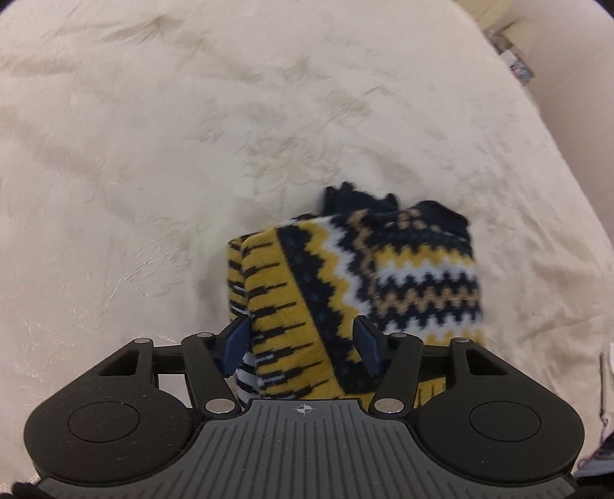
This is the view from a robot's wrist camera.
The range from the camera to the point at (x=205, y=291) is 18.3 centimeters.
The depth at the point at (x=384, y=322) is 17.1 centimeters.
From the viewpoint of this photo, the point at (x=271, y=368) is 15.0 centimeters away.
Comparing the point at (x=144, y=136) and the point at (x=295, y=45), the smaller distance from the camera belongs to the point at (x=144, y=136).
In this image, the depth of the point at (x=188, y=356) is roughly 8.4 centimeters.
Between the point at (x=271, y=368) and the point at (x=384, y=322), the distance is 7.4 centimeters.
